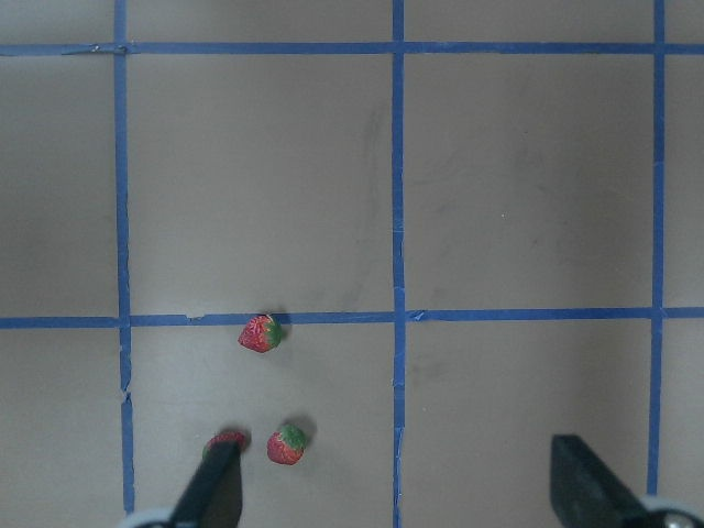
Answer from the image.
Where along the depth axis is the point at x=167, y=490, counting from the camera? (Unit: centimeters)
46.0 centimeters
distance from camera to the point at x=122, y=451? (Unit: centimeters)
45.6 centimeters
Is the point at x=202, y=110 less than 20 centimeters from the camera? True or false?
false
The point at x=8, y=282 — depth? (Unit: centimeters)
44.6 centimeters
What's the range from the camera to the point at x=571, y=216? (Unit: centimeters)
46.1 centimeters
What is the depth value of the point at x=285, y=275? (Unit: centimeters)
45.5 centimeters
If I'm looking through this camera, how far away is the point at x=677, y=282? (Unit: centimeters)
46.7 centimeters
